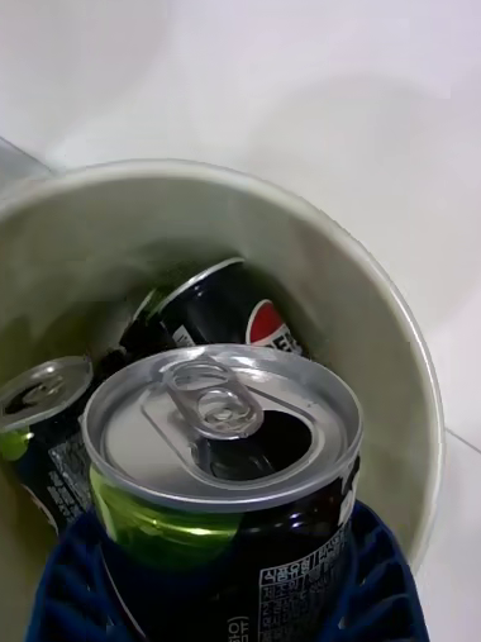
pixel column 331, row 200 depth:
421 mm.
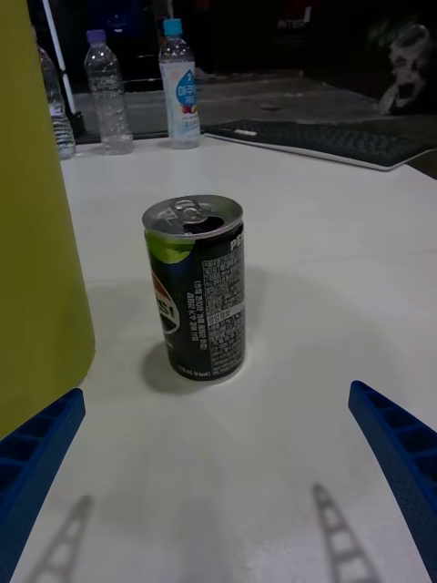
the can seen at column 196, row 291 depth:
184 mm.
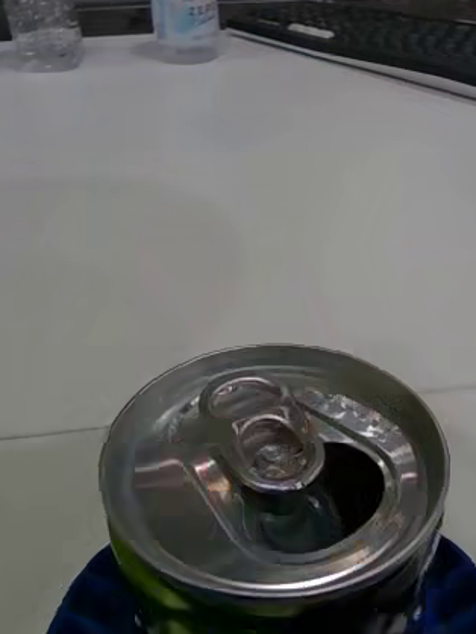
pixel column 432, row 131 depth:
452 mm.
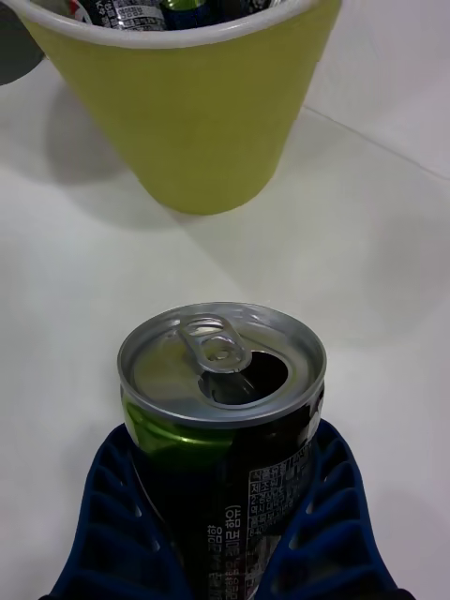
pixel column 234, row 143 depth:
245 mm.
